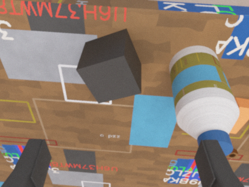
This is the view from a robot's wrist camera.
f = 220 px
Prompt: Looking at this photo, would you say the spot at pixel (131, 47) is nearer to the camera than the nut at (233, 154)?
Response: Yep

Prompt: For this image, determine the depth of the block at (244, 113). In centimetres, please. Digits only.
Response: 33.3

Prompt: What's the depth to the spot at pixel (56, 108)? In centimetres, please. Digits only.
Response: 38.1

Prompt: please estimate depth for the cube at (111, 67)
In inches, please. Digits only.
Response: 9.5

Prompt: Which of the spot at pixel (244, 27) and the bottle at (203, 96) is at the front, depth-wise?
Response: bottle at (203, 96)

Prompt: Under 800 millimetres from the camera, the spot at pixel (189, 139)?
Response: Yep

